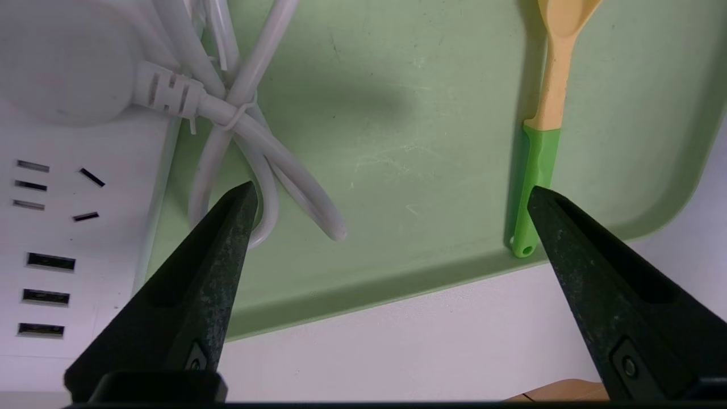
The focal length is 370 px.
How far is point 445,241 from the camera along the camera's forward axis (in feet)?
0.662

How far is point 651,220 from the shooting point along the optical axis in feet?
0.786

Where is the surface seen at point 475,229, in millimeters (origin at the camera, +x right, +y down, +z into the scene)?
(63, 12, 204)

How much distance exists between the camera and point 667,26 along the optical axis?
0.189 meters

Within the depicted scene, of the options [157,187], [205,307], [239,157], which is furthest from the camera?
[239,157]

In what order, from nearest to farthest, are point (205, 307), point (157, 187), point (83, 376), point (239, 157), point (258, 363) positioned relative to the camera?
point (83, 376), point (205, 307), point (157, 187), point (239, 157), point (258, 363)

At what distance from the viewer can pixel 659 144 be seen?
22.1 centimetres

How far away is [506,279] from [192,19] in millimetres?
214

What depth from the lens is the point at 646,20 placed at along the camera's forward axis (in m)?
0.184

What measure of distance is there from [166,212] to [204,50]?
0.246 feet

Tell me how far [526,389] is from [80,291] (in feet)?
1.001

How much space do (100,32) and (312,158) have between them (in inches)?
3.47

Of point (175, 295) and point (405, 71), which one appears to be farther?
point (405, 71)

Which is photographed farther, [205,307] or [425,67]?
[425,67]

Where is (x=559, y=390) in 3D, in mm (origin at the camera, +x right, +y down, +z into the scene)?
(167, 155, 307)

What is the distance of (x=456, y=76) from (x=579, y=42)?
68mm

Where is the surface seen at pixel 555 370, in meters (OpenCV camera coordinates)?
(0.154, 0.131, 0.291)

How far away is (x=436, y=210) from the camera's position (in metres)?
0.192

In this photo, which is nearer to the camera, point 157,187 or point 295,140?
point 157,187

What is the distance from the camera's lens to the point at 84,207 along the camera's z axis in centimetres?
11.4

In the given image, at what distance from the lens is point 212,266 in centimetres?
8.6

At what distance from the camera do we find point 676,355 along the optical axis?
6.4cm

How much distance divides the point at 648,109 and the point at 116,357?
0.265 metres
